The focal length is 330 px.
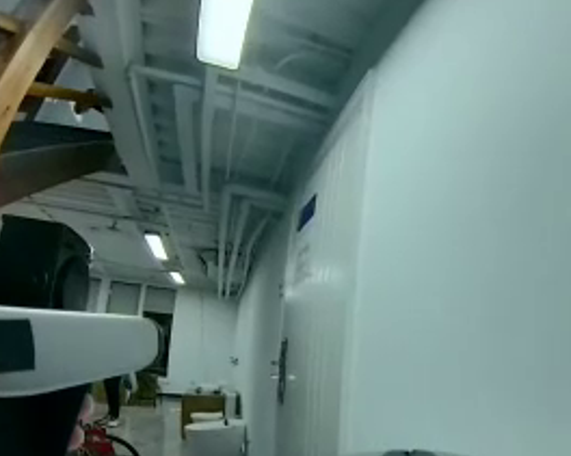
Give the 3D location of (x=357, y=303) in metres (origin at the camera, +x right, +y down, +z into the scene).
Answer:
(0.172, 0.185, 0.782)

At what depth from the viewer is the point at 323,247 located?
45.60 inches

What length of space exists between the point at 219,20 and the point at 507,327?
1245 mm

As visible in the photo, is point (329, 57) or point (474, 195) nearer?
point (474, 195)

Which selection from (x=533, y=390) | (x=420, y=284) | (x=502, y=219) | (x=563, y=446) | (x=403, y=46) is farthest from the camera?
(x=403, y=46)

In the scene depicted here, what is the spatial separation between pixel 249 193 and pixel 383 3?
1366 millimetres

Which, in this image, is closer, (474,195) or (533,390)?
(533,390)

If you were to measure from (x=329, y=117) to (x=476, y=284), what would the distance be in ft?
4.068

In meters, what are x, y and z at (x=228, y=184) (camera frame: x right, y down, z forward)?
(-0.366, -0.275, 2.217)

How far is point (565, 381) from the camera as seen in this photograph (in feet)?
0.710

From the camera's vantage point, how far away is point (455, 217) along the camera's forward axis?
0.462 m

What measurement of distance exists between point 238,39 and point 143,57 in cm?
69.2

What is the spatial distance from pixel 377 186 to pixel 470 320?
1.549 ft

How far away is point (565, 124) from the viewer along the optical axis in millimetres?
282

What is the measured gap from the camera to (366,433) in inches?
24.52

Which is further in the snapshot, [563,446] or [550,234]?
[550,234]

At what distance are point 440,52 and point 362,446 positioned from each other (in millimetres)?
895

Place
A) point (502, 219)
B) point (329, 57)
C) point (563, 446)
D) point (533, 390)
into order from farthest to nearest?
point (329, 57) > point (502, 219) > point (533, 390) > point (563, 446)

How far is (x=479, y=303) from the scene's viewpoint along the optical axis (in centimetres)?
37.1

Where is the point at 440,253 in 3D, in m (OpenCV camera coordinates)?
(0.243, 0.037, 0.483)

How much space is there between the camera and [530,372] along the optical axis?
262 millimetres

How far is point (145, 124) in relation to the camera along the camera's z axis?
6.346 ft

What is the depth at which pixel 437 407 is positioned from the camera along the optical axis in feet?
1.347
